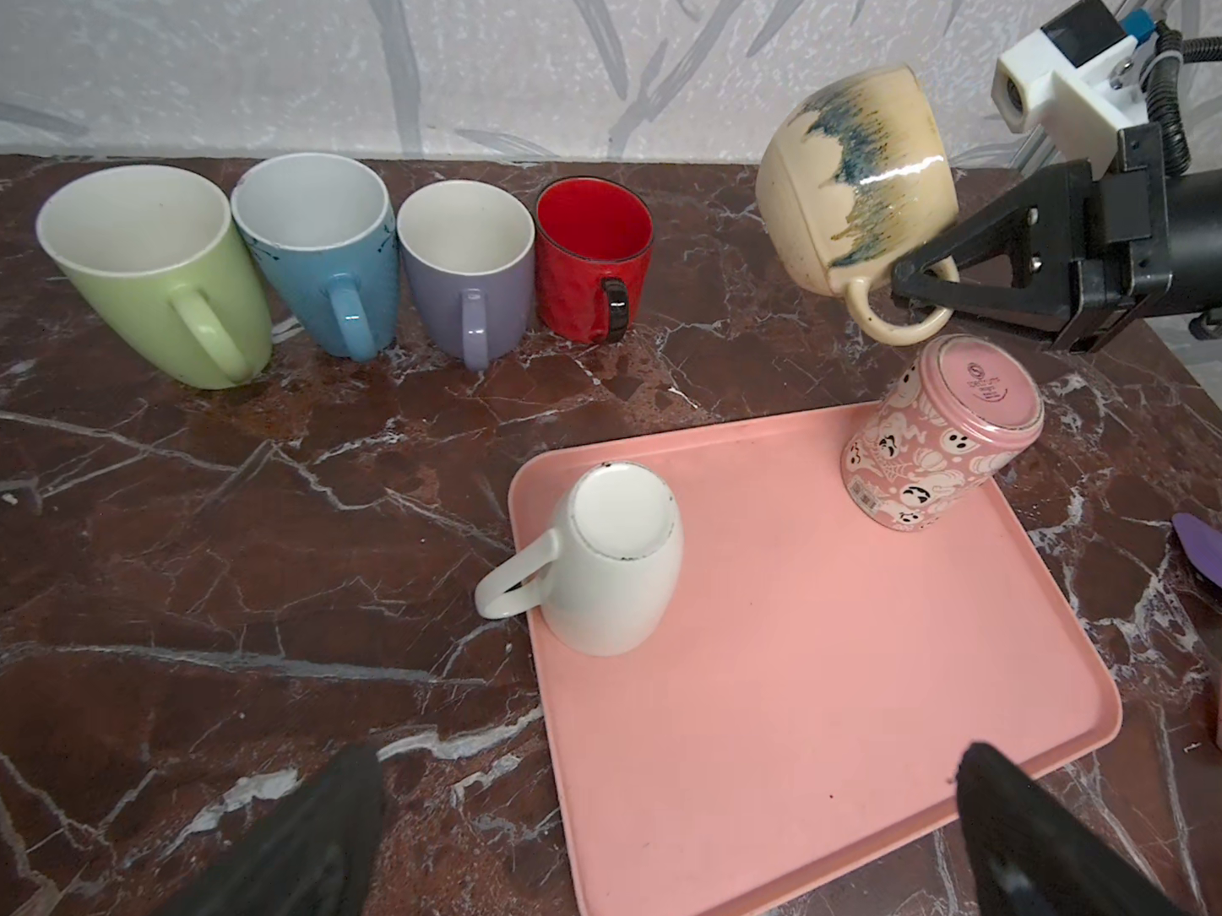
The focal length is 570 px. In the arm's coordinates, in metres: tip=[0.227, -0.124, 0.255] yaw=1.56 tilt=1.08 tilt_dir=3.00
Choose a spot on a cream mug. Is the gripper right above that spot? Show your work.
Cream mug: at (855, 174)
Going straight down, the gripper lands at: (570, 839)
Offset right in the picture ≈ 0.094 m
Offset up in the picture ≈ 0.244 m
Picture right, in the arm's axes = (cos(yaw), sin(yaw)) = (cos(1.56), sin(1.56)) = (0.011, 1.000)
Picture up, in the arm's axes = (-sin(yaw), cos(yaw)) = (-1.000, 0.011)
Move = offset right × picture right + offset up × picture up = 0.094 × (0.011, 1.000) + 0.244 × (-1.000, 0.011) = (-0.243, 0.097) m
Target = tip + move = (0.227, -0.124) + (-0.243, 0.097) = (-0.016, -0.027) m
Length of the move = √((-0.243)² + 0.097²) = 0.262 m
Lined up (within 0.02 m)? 0.262 ≥ 0.02, so no
